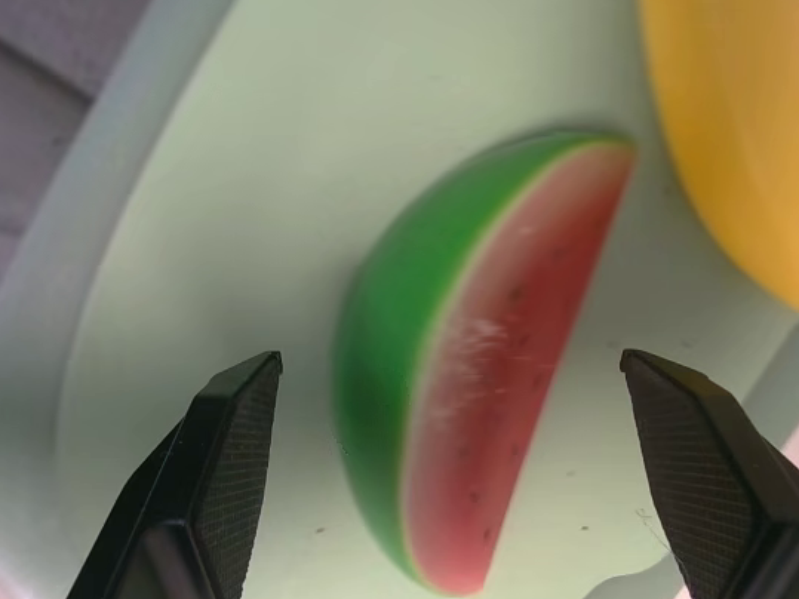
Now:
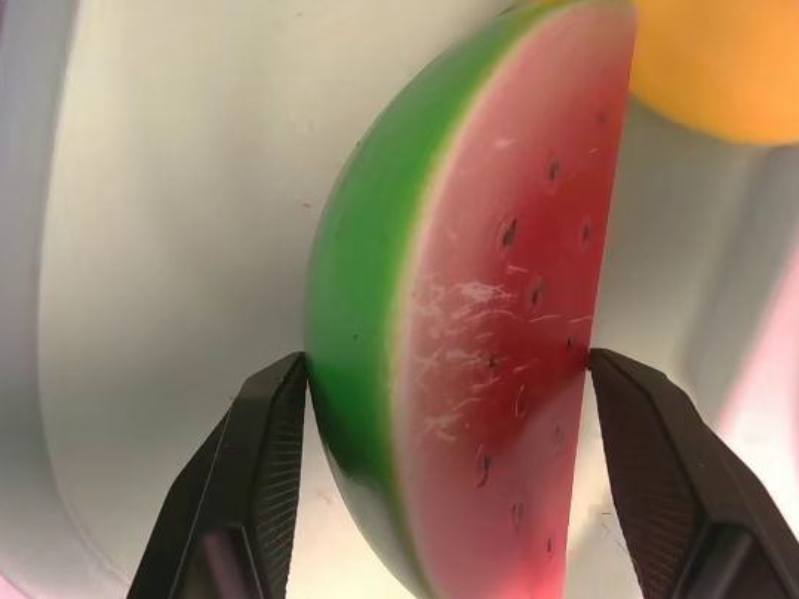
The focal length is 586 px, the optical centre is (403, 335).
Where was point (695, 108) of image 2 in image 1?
[760, 262]
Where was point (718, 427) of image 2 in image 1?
hidden
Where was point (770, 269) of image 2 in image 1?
[775, 416]
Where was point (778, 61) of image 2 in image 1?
out of view
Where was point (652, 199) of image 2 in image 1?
[692, 327]
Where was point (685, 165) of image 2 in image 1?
[729, 305]
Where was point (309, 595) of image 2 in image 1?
out of view
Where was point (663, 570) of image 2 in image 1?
on the gripper
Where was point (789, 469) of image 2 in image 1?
out of view
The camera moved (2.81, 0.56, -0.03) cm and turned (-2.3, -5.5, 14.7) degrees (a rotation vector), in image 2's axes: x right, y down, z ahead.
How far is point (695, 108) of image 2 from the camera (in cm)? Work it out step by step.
Match in image 1: (760, 262)
Lens distortion: small
With the camera's turn undone = (760, 262) rotated by (2.3, 5.5, -14.7) degrees = (809, 130)
Shift in x = 809 − 695 = 114 px
Pixels from centre = 809 − 403 = 406 px
Depth = (focal length × move right − pixels from centre × move ahead) / shift = (586 × 2.81 − 406 × (-0.03)) / 114 = (1646.66 − (-12.18)) / 114 = 1658.84 / 114 = 14.6 cm
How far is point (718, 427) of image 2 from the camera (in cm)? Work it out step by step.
Match in image 1: hidden, so can't triangulate
Estimated depth ≈ 18.8 cm
